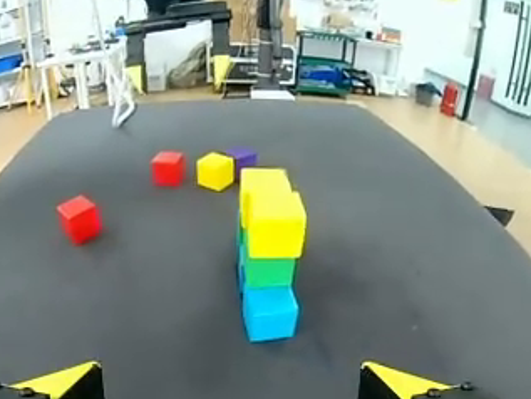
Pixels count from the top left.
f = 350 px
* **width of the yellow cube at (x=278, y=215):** 3.2 centimeters.
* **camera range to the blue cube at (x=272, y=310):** 21.8 centimeters.
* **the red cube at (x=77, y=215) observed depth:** 29.8 centimeters.
